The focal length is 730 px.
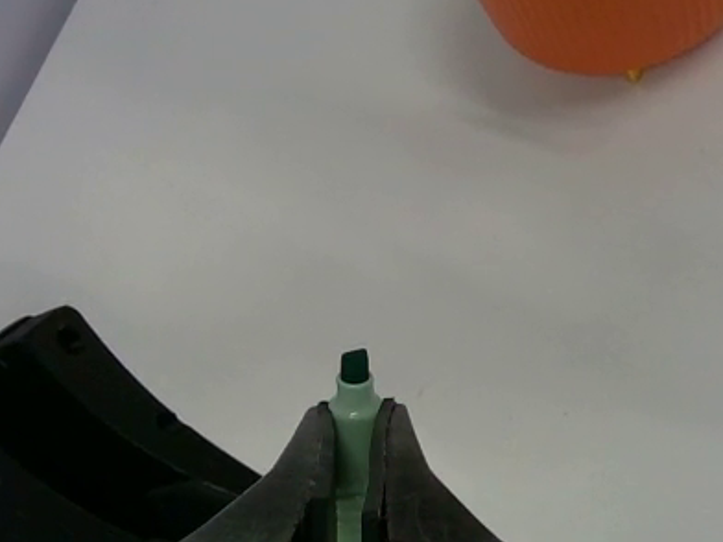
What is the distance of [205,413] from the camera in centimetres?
43.9

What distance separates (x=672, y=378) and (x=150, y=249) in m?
0.350

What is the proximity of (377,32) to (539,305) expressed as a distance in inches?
8.60

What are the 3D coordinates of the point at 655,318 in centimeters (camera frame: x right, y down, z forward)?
(13.5, 2.2, 33.0)

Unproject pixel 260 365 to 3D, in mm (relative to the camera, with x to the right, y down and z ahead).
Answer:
(-59, 57, 431)

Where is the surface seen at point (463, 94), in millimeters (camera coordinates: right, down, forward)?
(59, -100, 426)

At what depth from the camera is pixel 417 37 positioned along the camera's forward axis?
0.457 meters

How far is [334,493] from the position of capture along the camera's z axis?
9.7cm

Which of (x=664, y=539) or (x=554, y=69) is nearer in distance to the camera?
(x=664, y=539)

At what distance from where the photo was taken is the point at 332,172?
0.455 metres

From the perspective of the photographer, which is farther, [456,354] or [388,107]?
[388,107]

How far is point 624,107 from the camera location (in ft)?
1.226

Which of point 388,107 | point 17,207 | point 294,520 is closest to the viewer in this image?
point 294,520

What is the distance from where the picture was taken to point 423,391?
374mm

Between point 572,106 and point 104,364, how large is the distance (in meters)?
0.294

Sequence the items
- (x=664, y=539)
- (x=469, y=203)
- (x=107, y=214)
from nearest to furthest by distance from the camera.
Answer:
(x=664, y=539) → (x=469, y=203) → (x=107, y=214)

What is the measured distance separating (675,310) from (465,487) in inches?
5.07

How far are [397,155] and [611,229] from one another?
0.449ft

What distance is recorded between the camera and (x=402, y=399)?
378 mm

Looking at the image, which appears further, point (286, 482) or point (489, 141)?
point (489, 141)

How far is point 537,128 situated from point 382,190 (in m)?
0.095

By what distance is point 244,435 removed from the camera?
0.420 m

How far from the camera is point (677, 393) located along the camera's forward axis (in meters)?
0.314
